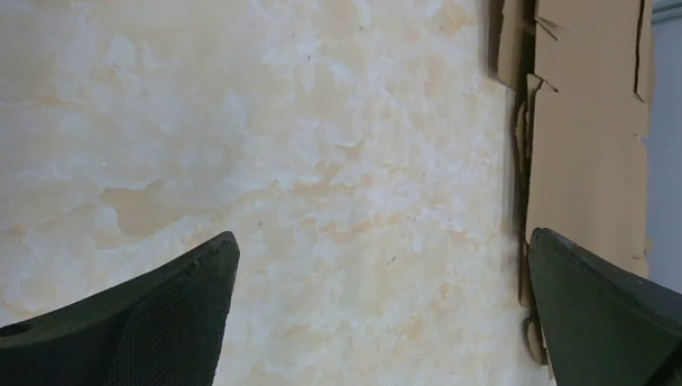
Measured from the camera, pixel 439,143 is 41.7 cm away.
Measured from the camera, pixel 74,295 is 23.8 cm away.
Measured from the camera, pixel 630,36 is 66.9 cm away.
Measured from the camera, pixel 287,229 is 31.5 cm away.
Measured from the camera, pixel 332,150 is 33.9 cm away.
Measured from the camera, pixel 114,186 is 25.0 cm away.
